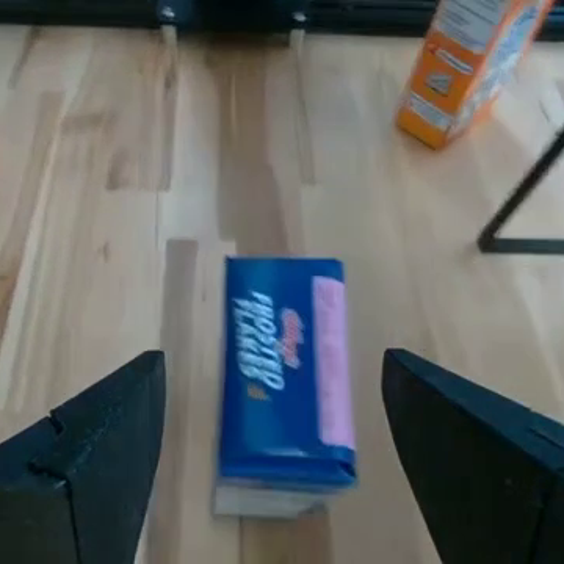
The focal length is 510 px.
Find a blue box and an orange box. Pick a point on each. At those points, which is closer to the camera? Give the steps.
Blue box: pixel (287, 433), depth ≈ 14.1 cm
Orange box: pixel (481, 32), depth ≈ 29.8 cm
Compare the depths: 14.1 < 29.8
Closer to the camera: blue box
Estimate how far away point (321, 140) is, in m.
0.379
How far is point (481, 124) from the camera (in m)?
0.394
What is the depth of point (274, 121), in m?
0.386
